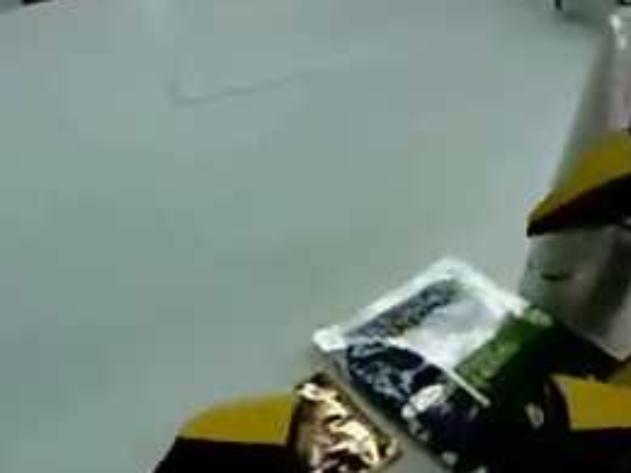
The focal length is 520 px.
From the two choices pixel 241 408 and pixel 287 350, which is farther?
pixel 287 350

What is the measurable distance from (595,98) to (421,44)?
51.9 centimetres

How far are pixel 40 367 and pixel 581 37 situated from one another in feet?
3.09

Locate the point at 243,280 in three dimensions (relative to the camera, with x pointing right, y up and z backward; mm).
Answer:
(-45, -28, -319)

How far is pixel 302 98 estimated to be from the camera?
0.53 m

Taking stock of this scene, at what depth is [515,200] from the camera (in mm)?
388

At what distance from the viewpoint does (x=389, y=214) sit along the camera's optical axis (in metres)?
0.37

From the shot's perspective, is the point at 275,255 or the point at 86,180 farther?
the point at 86,180

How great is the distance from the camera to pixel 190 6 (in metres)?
0.80

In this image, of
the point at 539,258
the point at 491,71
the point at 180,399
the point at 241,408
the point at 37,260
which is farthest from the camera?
the point at 491,71

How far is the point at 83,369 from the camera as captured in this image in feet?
0.85

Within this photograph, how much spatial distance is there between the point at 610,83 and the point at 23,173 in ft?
1.45

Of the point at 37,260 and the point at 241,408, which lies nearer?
the point at 241,408

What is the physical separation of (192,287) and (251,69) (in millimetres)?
350

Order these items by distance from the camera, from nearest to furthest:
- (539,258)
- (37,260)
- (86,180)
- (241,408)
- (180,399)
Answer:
(241,408), (180,399), (539,258), (37,260), (86,180)

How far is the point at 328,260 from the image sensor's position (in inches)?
13.21

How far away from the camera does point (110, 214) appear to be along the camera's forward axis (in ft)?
1.20

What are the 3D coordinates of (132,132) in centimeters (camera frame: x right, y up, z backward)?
(-17.6, 9.1, -45.9)

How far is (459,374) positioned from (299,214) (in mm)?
167

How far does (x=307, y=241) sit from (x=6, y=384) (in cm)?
21.9

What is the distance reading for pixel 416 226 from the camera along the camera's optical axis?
363 mm

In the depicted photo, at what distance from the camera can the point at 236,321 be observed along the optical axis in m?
0.29

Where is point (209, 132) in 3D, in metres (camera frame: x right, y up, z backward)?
(-0.099, 0.092, -0.461)
